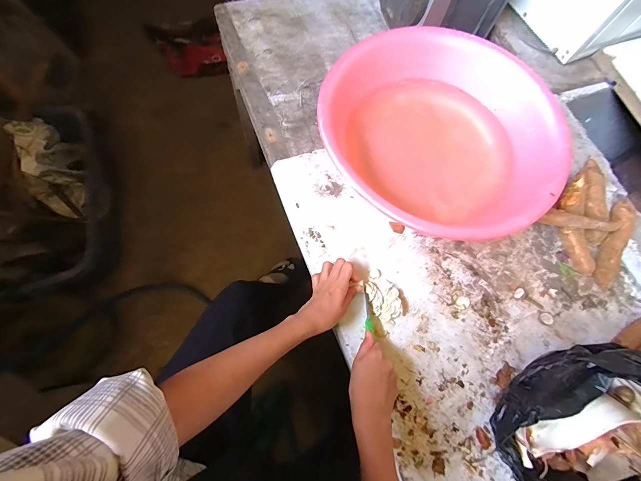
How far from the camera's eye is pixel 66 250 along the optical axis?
987 millimetres

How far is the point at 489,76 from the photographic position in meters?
0.579

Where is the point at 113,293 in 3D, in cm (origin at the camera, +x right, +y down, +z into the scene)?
(-72.5, 18.5, 105.0)

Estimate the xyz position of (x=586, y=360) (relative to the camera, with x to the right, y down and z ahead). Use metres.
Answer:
(0.353, 0.159, 0.398)

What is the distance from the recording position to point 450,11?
23.96 inches

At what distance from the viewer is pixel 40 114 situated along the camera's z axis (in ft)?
3.414

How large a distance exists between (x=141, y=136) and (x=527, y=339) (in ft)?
4.825

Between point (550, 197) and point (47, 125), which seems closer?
point (550, 197)

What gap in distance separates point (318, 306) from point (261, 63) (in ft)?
1.786

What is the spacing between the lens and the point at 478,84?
1.949 ft

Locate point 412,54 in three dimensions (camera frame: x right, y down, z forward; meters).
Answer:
(0.181, -0.368, 0.591)

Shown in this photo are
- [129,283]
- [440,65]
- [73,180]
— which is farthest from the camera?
[129,283]

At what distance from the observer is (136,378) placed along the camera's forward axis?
0.277m

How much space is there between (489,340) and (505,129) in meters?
0.403

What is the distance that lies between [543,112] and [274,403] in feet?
2.829

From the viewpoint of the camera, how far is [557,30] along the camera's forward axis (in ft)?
2.150

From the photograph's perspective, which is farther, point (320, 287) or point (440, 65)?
point (440, 65)

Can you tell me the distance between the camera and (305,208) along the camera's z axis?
1.822ft

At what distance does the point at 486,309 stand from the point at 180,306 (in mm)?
959

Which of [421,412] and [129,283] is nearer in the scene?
[421,412]

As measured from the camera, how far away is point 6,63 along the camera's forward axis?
1.198 m

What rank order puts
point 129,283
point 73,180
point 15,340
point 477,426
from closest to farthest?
point 477,426 → point 15,340 → point 73,180 → point 129,283

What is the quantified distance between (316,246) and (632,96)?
0.743 m
